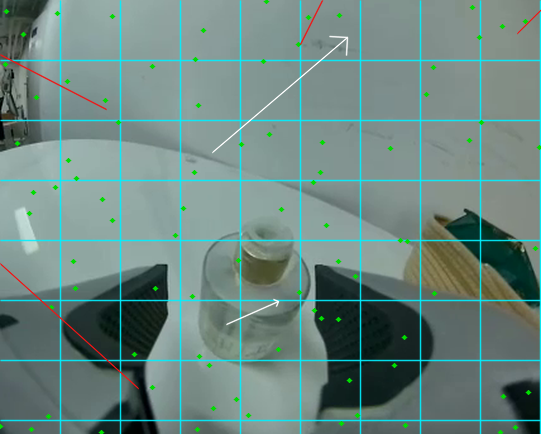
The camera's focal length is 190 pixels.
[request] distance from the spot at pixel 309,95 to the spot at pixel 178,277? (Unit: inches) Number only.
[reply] 15.7
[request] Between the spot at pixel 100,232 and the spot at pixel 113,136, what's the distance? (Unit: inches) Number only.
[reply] 28.9
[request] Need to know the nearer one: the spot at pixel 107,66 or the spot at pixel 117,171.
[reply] spot at pixel 117,171
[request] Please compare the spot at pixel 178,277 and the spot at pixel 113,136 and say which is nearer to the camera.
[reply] spot at pixel 178,277
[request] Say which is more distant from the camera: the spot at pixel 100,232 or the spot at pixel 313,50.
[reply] spot at pixel 313,50
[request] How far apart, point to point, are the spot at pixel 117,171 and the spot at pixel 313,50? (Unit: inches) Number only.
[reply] 19.7
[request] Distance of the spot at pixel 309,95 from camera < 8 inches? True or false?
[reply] false
